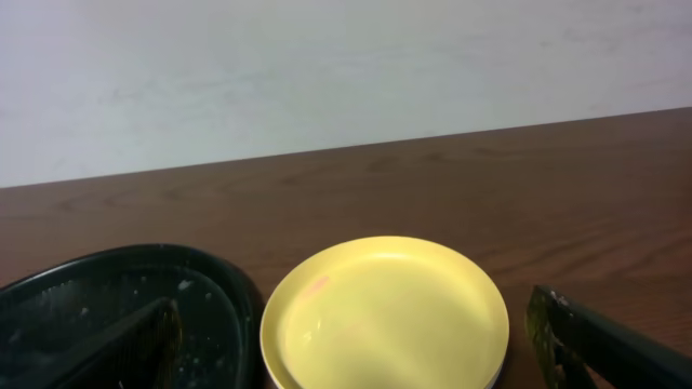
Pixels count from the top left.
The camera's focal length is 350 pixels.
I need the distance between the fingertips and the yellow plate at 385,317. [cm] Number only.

20.9

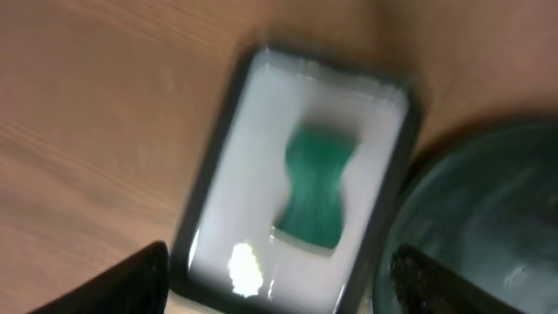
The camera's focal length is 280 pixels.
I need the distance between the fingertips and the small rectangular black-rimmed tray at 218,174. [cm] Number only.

23.1

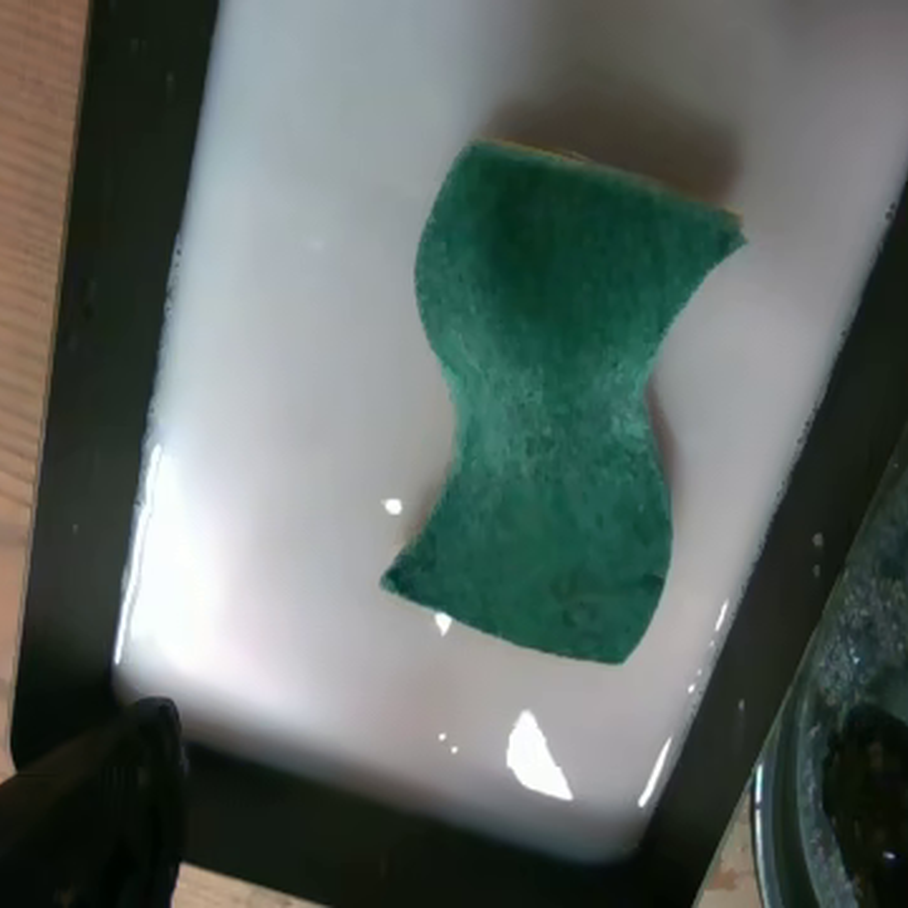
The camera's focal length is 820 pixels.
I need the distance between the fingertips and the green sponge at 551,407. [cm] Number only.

10.7

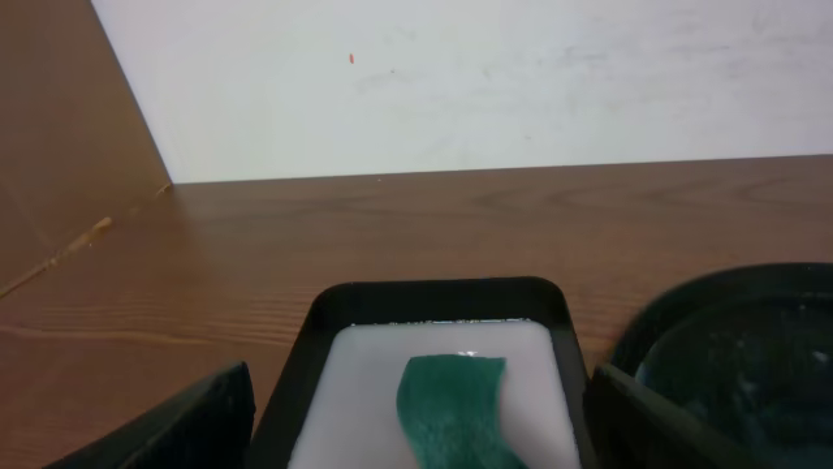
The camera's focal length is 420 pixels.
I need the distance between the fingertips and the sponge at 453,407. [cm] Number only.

16.7

